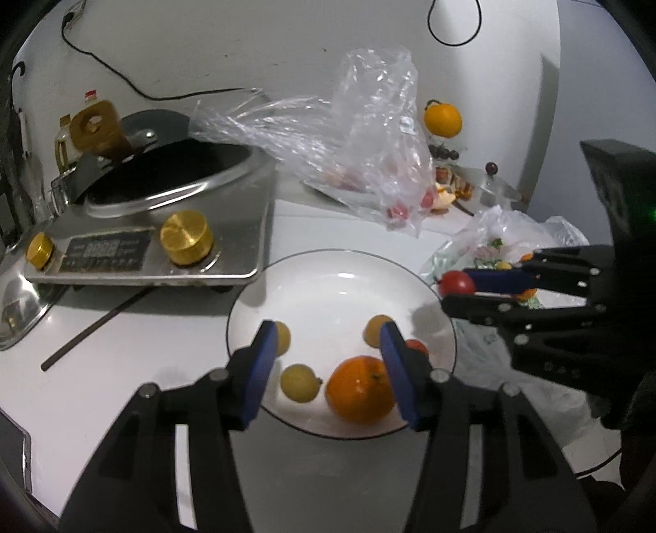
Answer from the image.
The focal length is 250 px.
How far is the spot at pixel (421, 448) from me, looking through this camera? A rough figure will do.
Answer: From the lens, the spot at pixel (421, 448) is about 13cm away.
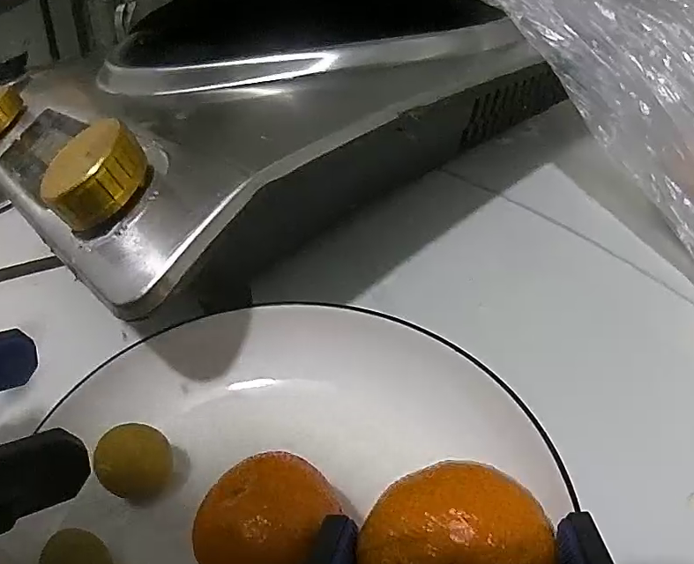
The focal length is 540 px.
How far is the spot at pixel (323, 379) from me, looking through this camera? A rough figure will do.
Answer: From the lens, the spot at pixel (323, 379) is about 18cm away.
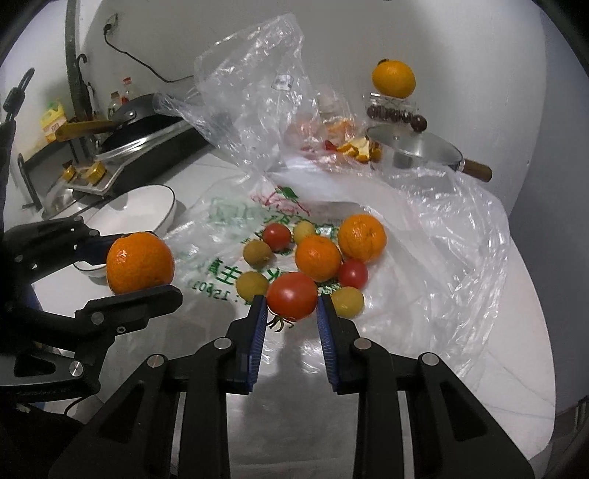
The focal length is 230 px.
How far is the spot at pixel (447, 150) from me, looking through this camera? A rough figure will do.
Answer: From the lens, the spot at pixel (447, 150) is about 28cm away.
